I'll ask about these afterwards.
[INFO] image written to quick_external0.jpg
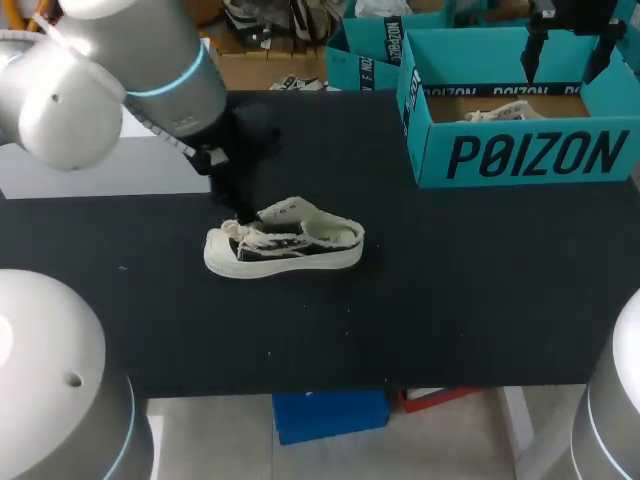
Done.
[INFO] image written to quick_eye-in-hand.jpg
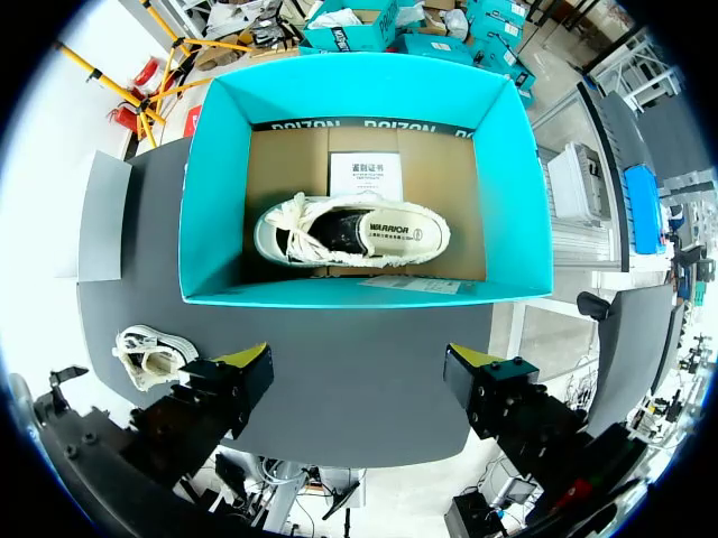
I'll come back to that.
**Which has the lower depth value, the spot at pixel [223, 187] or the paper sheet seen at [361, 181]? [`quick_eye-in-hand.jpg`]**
spot at pixel [223, 187]

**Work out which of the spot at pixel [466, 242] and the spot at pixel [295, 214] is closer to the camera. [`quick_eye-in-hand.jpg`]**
spot at pixel [295, 214]

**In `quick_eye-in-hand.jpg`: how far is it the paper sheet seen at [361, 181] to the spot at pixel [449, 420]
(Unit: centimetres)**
45.4

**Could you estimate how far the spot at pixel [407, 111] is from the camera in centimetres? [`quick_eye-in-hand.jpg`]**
29.6

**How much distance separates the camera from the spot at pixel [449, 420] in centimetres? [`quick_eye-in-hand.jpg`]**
35.4

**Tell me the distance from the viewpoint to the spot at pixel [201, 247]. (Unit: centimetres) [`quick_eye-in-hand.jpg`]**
22.9

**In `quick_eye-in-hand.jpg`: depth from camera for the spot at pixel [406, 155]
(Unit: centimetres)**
34.3

